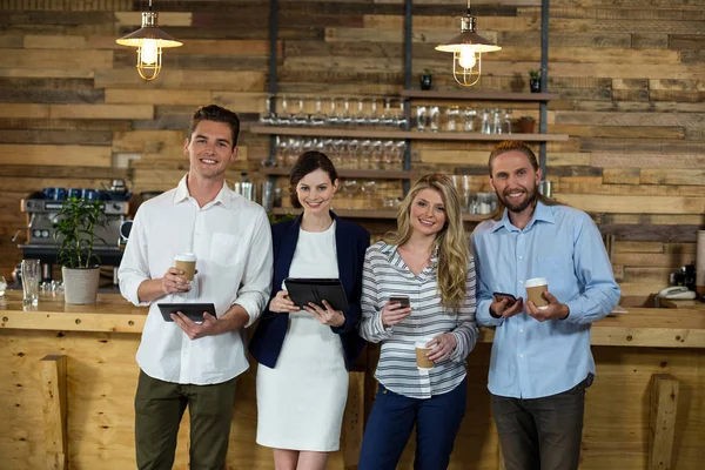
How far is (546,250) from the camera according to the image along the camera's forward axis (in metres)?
2.99

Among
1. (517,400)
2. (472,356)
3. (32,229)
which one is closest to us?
(517,400)

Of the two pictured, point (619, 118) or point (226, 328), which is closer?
point (226, 328)

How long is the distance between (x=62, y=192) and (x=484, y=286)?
3.88 meters

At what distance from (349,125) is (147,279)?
132 inches

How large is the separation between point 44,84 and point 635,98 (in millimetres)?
4230

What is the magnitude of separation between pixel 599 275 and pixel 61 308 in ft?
7.01

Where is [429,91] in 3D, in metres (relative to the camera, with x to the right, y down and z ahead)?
(0.53, -0.99, 6.25)

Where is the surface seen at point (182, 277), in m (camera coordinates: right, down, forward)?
(-0.53, 0.13, 2.84)

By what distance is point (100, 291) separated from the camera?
17.2 feet

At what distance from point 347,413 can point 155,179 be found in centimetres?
344

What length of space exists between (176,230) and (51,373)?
975 mm

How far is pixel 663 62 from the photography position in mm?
6449

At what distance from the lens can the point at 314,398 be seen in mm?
3080

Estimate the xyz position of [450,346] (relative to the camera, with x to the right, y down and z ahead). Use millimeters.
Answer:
(315, 357, 2914)

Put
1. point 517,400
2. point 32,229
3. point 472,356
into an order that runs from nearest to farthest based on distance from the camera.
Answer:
point 517,400
point 472,356
point 32,229

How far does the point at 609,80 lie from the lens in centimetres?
644

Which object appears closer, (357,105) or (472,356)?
(472,356)

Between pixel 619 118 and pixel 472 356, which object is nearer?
pixel 472 356

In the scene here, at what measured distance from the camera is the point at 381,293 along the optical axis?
9.88 feet

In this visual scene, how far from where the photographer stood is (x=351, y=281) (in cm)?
306

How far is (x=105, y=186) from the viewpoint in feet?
20.7

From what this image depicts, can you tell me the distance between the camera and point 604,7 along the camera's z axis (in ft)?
21.1
